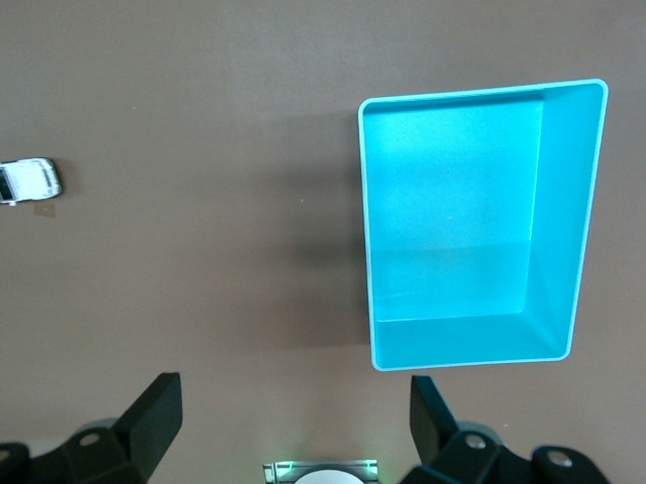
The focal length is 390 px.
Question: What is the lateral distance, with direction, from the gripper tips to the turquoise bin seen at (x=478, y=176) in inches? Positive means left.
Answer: -8.3

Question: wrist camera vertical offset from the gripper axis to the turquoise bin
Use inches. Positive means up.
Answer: 4.2

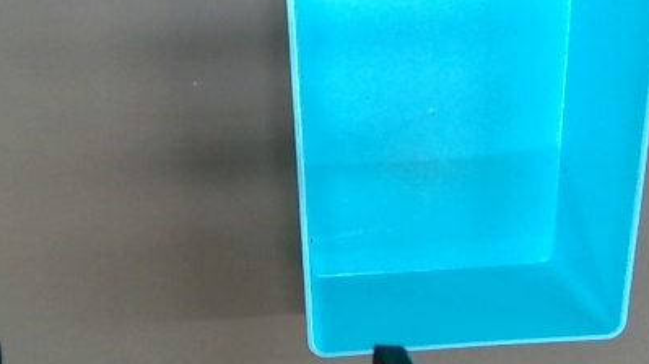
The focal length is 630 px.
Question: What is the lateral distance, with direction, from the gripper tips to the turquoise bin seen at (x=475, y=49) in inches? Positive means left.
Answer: -8.3

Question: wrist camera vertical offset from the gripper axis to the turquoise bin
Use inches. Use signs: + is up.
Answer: 3.4

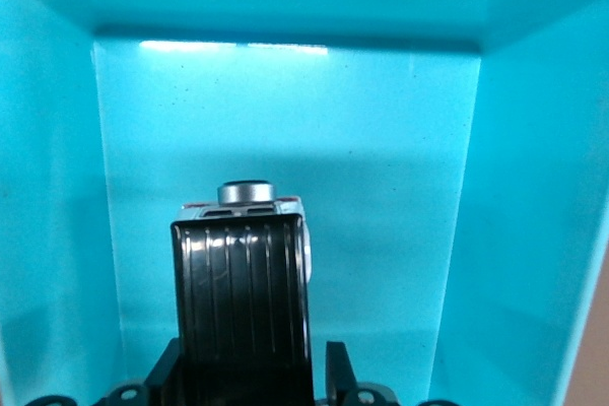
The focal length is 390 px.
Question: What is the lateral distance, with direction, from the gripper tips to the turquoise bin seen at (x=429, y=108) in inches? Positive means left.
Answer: -3.8

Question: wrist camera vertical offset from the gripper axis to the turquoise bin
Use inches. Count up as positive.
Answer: 4.6

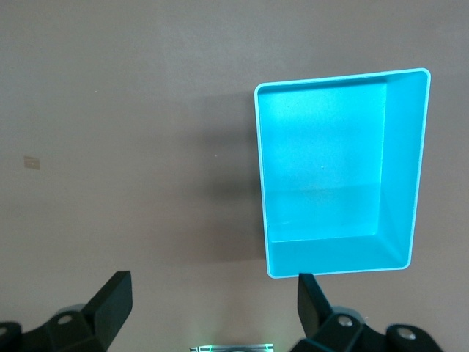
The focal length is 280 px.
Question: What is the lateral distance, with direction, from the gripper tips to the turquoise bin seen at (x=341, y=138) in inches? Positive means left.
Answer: -8.0

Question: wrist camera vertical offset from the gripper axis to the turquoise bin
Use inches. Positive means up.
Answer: 3.5

